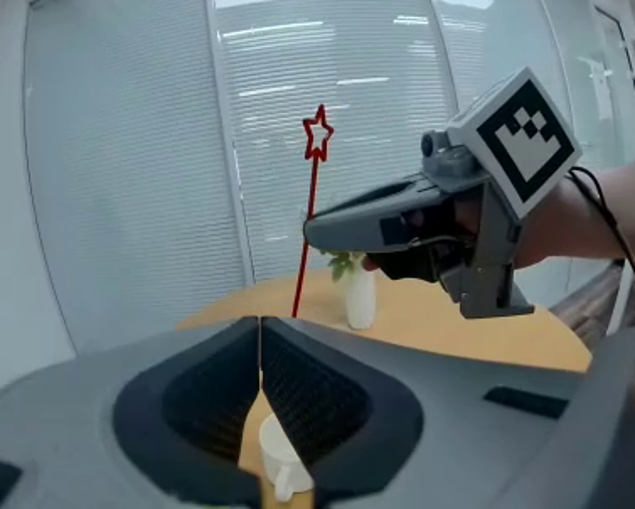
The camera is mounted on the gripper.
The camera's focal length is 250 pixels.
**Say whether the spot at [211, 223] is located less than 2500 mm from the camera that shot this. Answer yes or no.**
yes

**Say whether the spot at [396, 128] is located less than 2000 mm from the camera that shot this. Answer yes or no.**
yes

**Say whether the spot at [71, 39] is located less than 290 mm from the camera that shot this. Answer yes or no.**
no

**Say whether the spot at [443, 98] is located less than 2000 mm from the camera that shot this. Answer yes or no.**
yes

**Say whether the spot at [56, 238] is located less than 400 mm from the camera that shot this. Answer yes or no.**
no

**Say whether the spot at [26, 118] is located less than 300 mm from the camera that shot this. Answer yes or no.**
no

